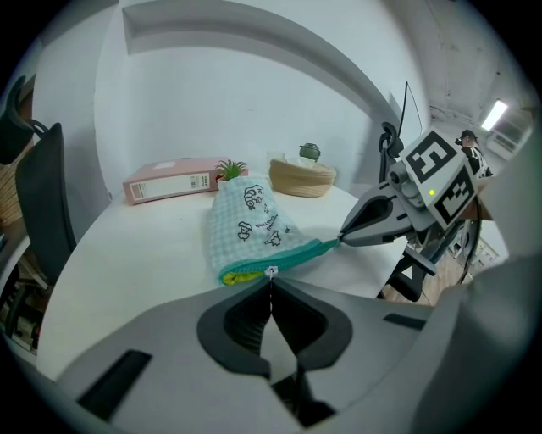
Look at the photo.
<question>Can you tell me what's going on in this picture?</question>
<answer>Two robotic grippers are holding a light blue and white checked cloth item with cartoon drawings over a white table, with a box, a small plant and a basket behind it.</answer>
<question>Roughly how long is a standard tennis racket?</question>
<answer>A standard adult tennis racket is about 69 centimetres (27 inches) long.</answer>
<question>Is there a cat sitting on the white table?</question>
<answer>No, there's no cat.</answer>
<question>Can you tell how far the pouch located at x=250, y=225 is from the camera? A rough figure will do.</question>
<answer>17 cm</answer>
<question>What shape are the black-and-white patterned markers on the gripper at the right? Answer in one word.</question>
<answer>Square</answer>
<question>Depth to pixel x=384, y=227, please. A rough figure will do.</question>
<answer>13 cm</answer>
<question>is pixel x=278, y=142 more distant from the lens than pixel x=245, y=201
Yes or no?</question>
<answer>yes</answer>
